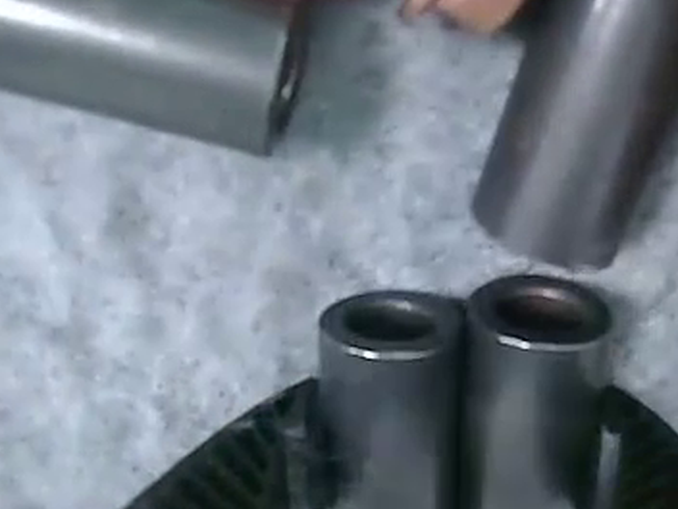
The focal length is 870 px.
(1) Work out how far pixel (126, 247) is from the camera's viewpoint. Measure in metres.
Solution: 0.114
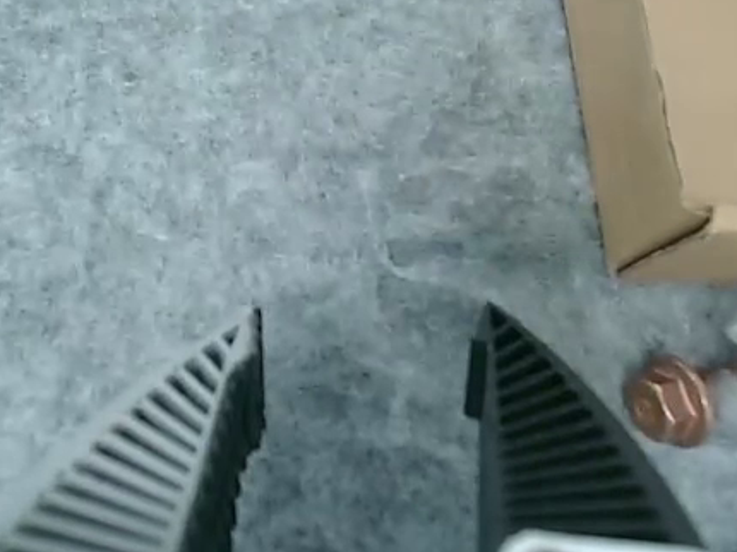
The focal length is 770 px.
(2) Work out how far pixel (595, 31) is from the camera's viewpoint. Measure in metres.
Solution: 0.194
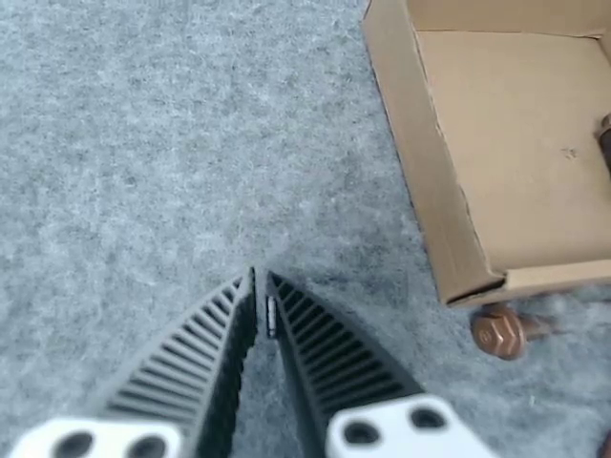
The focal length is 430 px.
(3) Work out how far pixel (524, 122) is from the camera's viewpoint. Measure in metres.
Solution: 0.219
